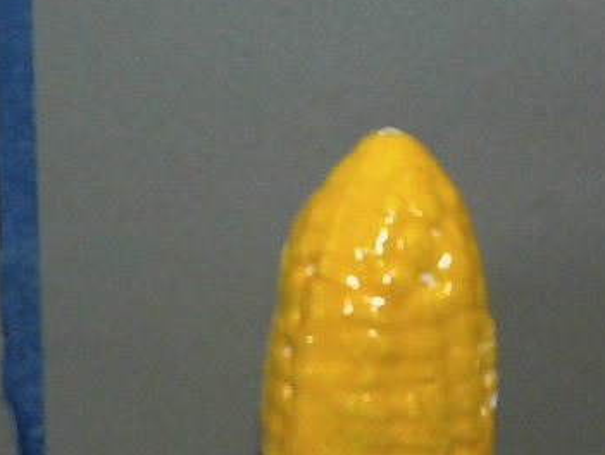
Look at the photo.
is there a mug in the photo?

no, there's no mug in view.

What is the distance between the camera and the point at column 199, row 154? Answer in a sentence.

The picture puts the point at column 199, row 154 at a depth of 6.9 inches.

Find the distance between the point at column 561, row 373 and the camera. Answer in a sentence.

The point at column 561, row 373 has a depth from the camera of 7.0 inches.

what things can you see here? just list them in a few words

yellow corn cob, blue strip, grey surface

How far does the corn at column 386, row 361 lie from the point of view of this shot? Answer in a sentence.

From the viewpoint of this photo, the corn at column 386, row 361 is 4.8 inches away.

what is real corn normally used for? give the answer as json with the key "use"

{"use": "eating as food"}

